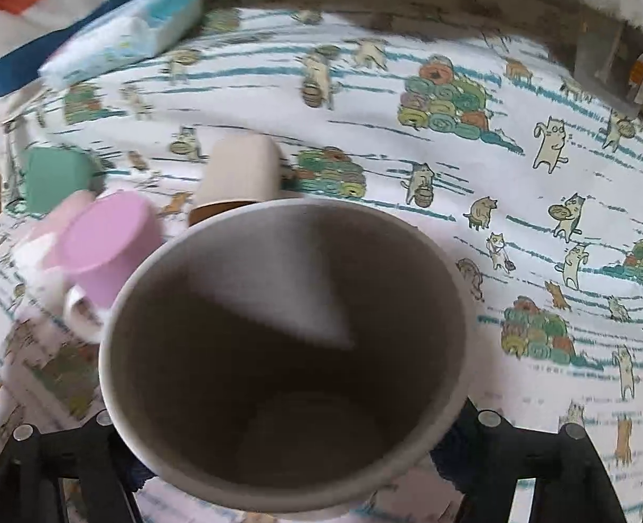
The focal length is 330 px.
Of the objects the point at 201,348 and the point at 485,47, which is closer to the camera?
the point at 201,348

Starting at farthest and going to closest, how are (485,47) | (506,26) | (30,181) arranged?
(30,181)
(506,26)
(485,47)

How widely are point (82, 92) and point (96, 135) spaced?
0.197 ft

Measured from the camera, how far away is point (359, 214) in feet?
0.290

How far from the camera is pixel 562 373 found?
188 millimetres

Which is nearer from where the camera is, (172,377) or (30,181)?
(172,377)

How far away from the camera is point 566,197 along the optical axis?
0.235 meters

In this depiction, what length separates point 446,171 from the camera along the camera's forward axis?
10.34 inches

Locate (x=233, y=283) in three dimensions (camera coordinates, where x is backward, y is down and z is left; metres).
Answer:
(-0.099, 0.007, 0.027)

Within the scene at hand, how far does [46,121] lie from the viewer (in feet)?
0.963

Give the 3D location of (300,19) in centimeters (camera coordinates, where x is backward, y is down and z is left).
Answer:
(-25.8, -24.2, 1.6)

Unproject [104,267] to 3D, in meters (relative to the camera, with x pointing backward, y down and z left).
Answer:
(-0.135, 0.003, 0.106)

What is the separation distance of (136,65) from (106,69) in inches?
1.62

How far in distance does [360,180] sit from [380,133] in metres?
0.061

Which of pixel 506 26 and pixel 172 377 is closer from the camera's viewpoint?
pixel 172 377

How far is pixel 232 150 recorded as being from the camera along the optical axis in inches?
10.37

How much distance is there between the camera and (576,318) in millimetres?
221

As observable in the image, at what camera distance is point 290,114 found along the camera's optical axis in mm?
255

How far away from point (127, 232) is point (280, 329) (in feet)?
0.321

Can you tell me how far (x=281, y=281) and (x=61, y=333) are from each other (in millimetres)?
258

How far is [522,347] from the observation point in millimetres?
207

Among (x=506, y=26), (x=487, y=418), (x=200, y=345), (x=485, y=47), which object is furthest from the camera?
(x=506, y=26)

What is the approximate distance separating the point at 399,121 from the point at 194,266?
0.686 ft
